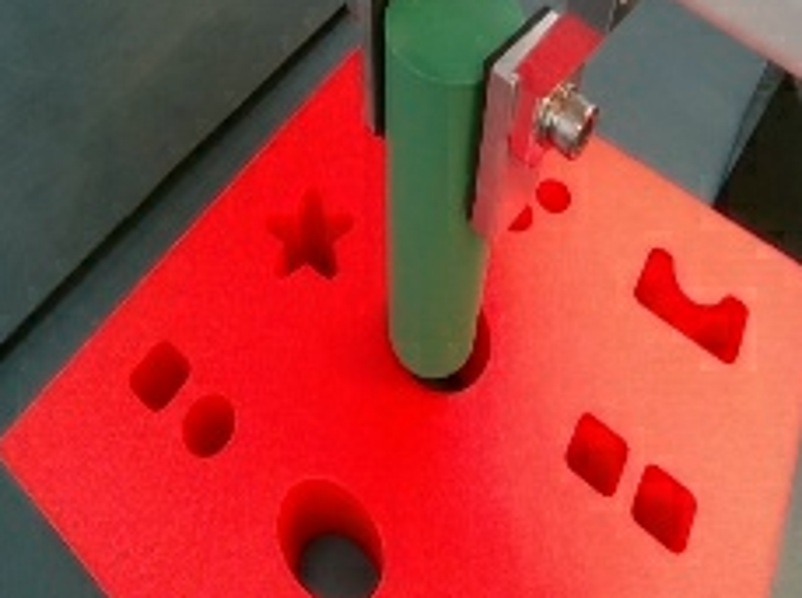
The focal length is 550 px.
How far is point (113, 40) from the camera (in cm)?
27.9
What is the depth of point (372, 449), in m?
0.188
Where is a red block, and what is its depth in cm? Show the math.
Position in the image: (597, 519)
Edges: (93, 343), (789, 487)
Apparent size = √((789 - 93)² + (487 - 343)²) = 711 px
Real size ≈ 25.1 cm
Depth = focal length · real size / apparent size = 550 · 25.1 / 711 = 19.4 cm
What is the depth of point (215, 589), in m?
0.167
